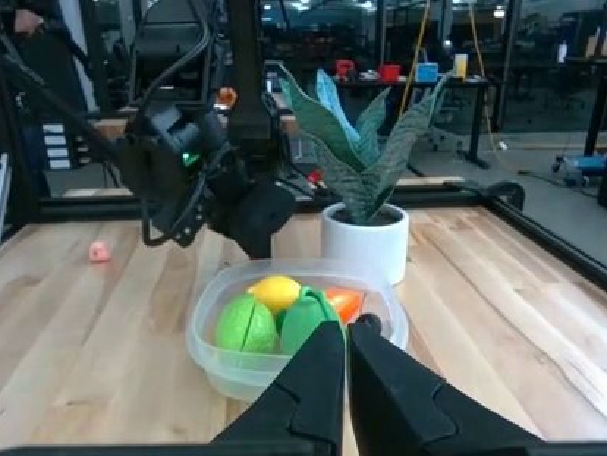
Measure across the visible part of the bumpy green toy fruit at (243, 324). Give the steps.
Physical span ≈ 4.5 cm
Endpoints: (217, 324), (274, 324)
Apparent span = 274 - 217 = 57 px
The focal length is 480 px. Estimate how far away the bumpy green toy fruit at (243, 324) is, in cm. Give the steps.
Depth = focal length × physical span / apparent span = 480 × 4.5 / 57 = 37.9 cm
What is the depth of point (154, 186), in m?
0.420
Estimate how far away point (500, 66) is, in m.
4.346
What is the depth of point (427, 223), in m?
0.711
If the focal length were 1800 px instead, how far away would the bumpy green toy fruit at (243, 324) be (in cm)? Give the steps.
Depth = focal length × physical span / apparent span = 1800 × 4.5 / 57 = 142.1 cm
